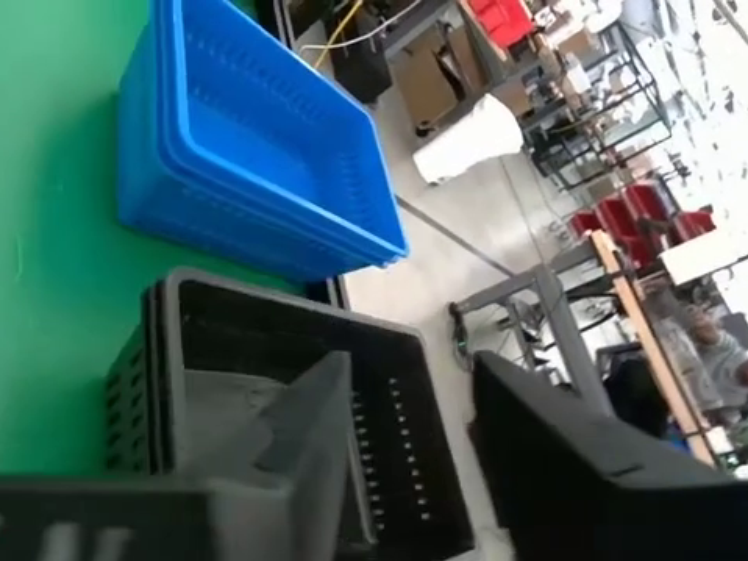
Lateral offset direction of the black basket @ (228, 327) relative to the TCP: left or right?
left
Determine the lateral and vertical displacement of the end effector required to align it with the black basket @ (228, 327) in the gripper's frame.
left by 0.06 metres, down by 0.03 metres
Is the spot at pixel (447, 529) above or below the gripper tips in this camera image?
below
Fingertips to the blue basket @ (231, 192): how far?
approx. 0.13 metres
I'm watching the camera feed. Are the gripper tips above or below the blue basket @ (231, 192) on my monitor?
below
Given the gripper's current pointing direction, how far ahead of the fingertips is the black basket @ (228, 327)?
approx. 0.09 metres
